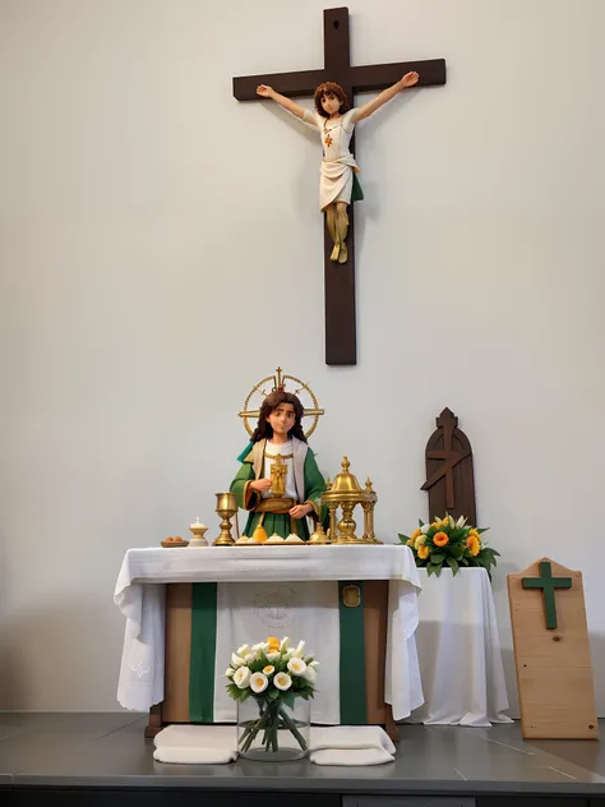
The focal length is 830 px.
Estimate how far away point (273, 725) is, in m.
3.100
